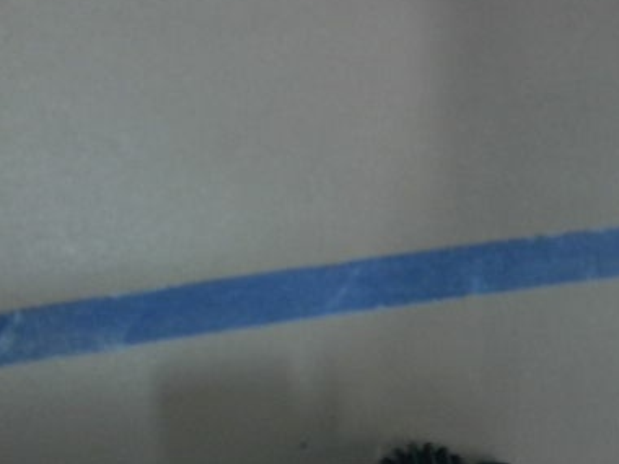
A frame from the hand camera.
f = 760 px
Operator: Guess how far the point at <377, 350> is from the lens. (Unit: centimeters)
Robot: 14.4 centimeters
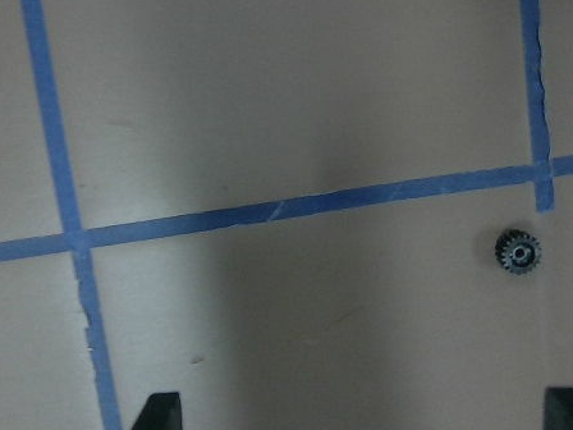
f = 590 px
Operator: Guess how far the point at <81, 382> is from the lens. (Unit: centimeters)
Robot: 30.1 centimeters
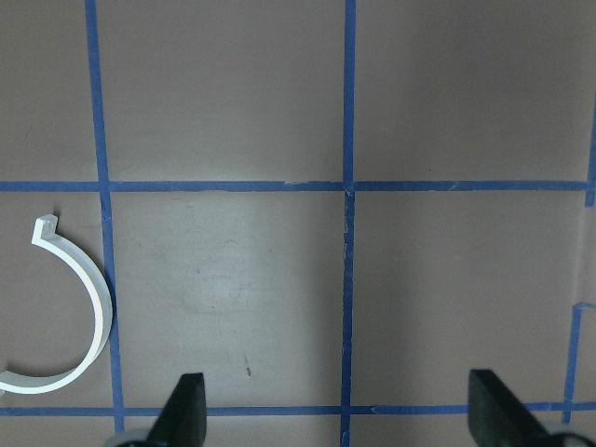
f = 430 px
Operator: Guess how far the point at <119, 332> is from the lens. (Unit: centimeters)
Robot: 44.4 centimeters
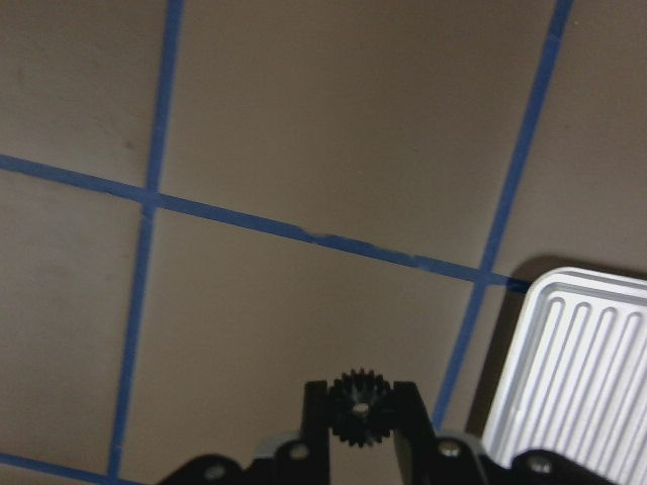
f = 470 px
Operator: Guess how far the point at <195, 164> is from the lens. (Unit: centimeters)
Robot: 31.8 centimeters
